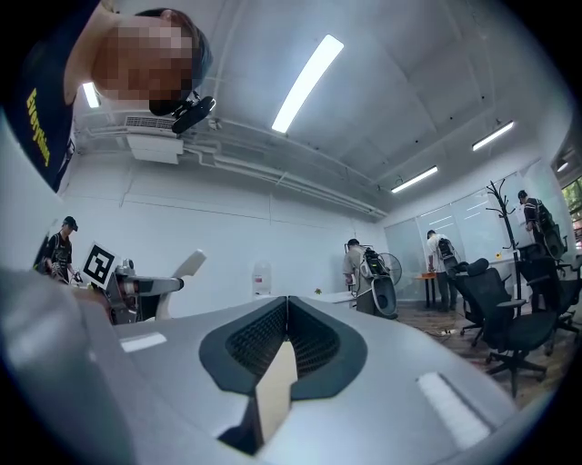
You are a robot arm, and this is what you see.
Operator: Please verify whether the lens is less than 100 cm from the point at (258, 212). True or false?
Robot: False
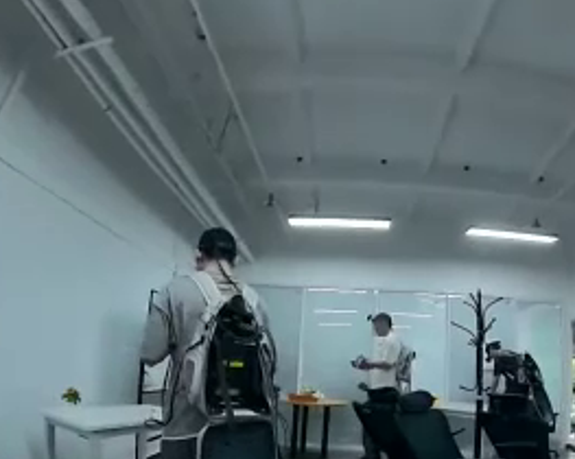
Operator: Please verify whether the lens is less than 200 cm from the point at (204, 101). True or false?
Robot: False
